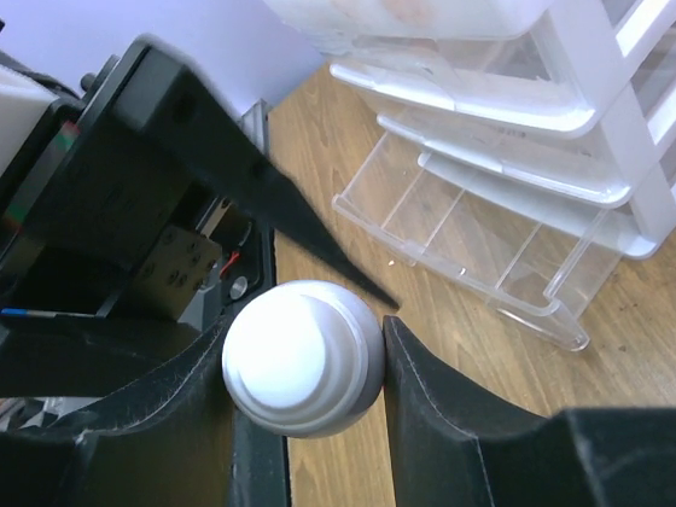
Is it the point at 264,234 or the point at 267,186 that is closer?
the point at 267,186

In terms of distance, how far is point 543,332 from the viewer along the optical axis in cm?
31.5

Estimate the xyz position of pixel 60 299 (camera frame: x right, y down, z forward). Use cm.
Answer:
(-8.9, 1.5, 14.9)

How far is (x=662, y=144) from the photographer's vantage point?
0.250 meters

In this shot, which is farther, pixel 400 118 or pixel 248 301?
pixel 248 301

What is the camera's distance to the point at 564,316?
27.0 cm

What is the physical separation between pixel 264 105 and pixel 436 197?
0.469 meters

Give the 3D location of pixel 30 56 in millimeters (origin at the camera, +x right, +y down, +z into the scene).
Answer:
(-459, -295, 699)

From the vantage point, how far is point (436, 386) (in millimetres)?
88

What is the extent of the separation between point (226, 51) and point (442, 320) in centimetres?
57.9

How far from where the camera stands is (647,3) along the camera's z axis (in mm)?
207

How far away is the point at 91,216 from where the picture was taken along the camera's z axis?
0.134 meters

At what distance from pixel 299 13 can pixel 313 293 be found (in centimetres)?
24.0

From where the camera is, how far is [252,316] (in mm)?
103

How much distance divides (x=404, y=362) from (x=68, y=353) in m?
0.094

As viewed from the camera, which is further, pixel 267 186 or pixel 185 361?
pixel 267 186

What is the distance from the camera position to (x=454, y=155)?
35.0cm

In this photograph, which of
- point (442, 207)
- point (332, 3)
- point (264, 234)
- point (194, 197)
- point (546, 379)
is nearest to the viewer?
point (194, 197)

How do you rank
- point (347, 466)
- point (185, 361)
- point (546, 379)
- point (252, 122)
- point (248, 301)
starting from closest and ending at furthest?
point (185, 361) → point (546, 379) → point (347, 466) → point (248, 301) → point (252, 122)

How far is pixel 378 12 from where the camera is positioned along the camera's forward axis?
22.6 cm

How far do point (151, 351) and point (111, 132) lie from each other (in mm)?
70

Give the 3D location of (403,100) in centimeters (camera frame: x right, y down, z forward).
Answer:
(4.3, -10.1, 31.6)

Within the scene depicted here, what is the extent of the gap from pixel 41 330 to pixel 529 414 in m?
0.120
